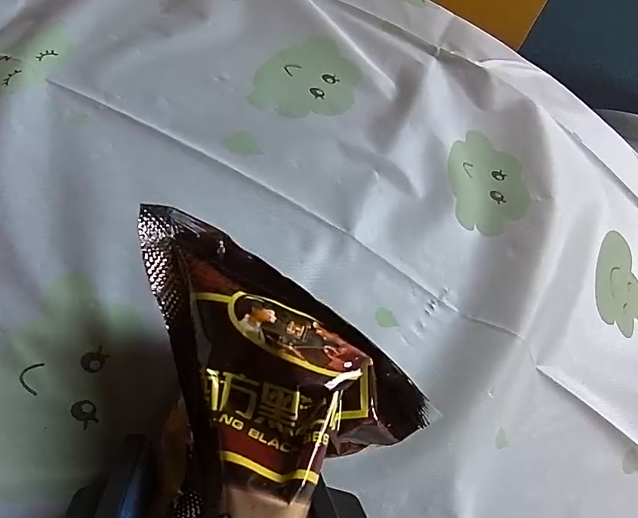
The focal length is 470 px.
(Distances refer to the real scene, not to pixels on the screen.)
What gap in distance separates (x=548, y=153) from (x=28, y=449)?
0.269m

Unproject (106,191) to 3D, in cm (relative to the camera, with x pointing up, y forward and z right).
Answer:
(2.5, 14.4, -7.0)

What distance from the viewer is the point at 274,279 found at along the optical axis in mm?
107

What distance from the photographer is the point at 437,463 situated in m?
0.131

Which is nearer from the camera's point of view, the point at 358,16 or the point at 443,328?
the point at 443,328

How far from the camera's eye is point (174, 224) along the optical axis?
4.28 inches

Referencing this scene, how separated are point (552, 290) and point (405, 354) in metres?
0.086

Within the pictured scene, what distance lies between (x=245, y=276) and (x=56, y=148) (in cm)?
9.9

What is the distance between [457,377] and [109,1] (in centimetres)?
24.4

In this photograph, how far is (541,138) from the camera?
0.781 ft

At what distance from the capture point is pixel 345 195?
0.570ft

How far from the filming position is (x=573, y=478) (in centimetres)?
14.5

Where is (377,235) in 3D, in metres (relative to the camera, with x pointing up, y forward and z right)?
(0.009, 0.168, 0.022)

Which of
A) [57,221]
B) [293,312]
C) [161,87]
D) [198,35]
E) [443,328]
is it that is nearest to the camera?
[293,312]

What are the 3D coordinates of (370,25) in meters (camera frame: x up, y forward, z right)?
(0.138, 0.252, 0.037)

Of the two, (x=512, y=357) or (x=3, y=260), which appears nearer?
(x=3, y=260)

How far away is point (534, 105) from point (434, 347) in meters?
0.186

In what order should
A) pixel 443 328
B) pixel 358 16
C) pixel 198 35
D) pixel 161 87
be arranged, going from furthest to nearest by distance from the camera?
pixel 358 16, pixel 198 35, pixel 161 87, pixel 443 328

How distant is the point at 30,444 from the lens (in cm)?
9.7

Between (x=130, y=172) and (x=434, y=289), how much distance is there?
114mm

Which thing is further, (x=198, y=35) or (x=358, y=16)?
(x=358, y=16)

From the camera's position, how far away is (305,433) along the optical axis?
0.084m

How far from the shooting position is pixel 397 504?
0.121 m
